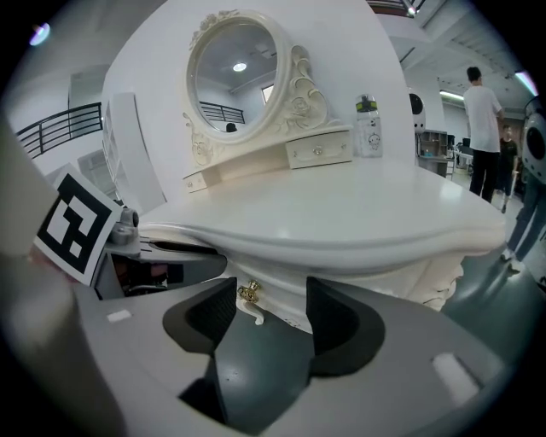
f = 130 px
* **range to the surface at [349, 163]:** 27 cm.
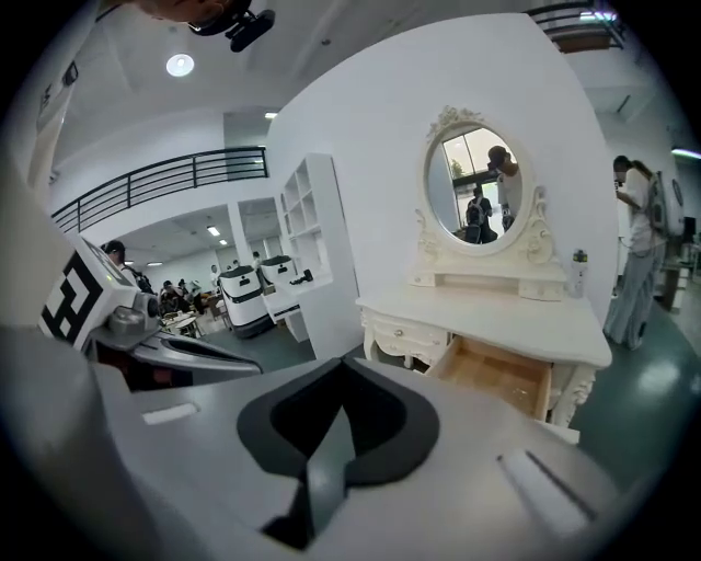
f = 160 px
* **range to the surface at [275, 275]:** 248 cm.
